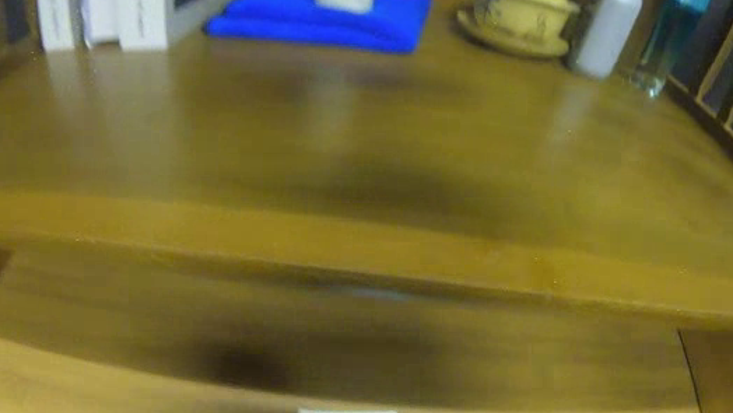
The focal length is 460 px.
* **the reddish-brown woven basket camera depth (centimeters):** No reddish-brown woven basket in view.
* **the folded blue cloth depth from viewpoint (centimeters):** 27.1
* **the spot at pixel 665,206–the countertop at 349,178 distance (centimeters):** 15.0
